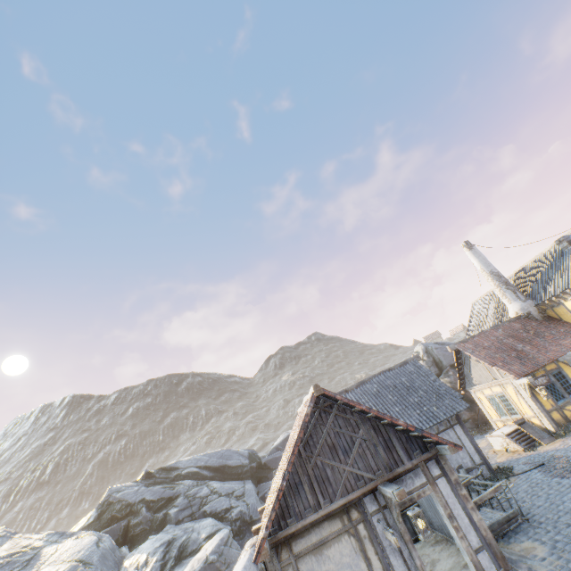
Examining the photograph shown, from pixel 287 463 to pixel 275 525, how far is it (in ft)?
5.21

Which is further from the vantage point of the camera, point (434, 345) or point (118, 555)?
point (434, 345)

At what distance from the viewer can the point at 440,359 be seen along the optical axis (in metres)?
24.7

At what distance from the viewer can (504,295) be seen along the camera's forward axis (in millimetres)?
20125

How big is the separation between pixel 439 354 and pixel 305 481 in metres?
21.3

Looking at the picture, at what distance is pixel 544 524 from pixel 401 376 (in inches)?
307

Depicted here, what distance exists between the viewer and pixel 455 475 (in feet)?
27.7

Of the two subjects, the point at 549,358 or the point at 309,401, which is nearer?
the point at 309,401

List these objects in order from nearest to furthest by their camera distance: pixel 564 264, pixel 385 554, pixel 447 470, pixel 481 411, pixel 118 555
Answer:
1. pixel 385 554
2. pixel 447 470
3. pixel 118 555
4. pixel 564 264
5. pixel 481 411

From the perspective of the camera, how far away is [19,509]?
65.8 meters

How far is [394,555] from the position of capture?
7.55m

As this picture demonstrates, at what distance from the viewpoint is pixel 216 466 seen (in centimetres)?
2517

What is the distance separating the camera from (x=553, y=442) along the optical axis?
13664 mm

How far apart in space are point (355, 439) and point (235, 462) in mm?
21670

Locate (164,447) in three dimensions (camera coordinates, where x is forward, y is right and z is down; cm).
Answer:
(7894, -3343, 4477)

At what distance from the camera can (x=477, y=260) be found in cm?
2142

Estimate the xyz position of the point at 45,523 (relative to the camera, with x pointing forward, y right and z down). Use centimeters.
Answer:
(6159, -5168, 5130)

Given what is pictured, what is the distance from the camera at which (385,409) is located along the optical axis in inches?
566

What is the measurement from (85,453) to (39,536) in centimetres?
8172

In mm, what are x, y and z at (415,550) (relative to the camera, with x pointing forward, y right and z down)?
(7363, 3348, 6846)

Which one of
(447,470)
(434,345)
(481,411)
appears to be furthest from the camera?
(434,345)

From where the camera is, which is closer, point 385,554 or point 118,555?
point 385,554

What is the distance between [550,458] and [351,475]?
10.6m
